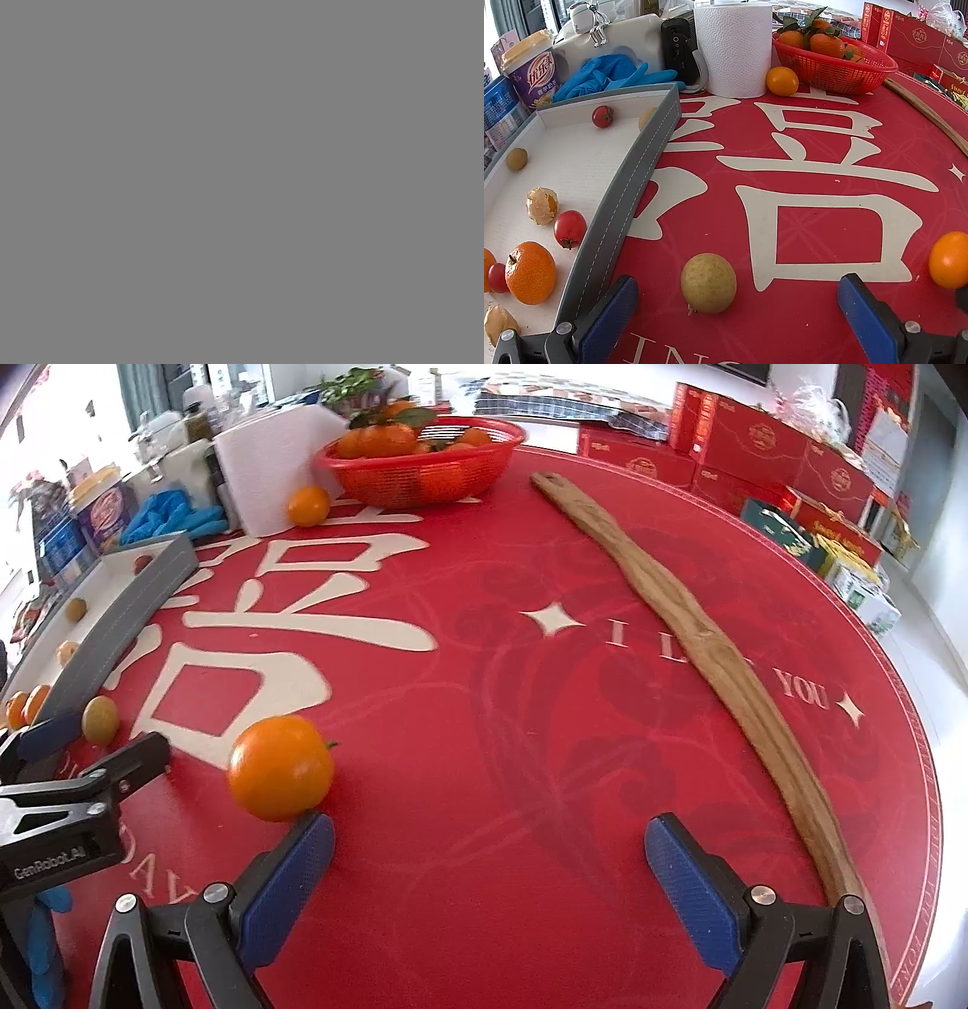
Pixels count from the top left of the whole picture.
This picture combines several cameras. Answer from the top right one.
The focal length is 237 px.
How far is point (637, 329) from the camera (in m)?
0.101
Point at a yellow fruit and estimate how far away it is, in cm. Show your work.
Pixel: (709, 283)
Endpoints: (680, 284), (736, 284)
Span in the image = 736 − 680 = 56 px
True span ≈ 2.5 cm
Depth = focal length × true span ÷ span in the image = 237 × 2.5 ÷ 56 = 10.6 cm
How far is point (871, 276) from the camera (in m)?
0.113
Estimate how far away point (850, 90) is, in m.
0.226
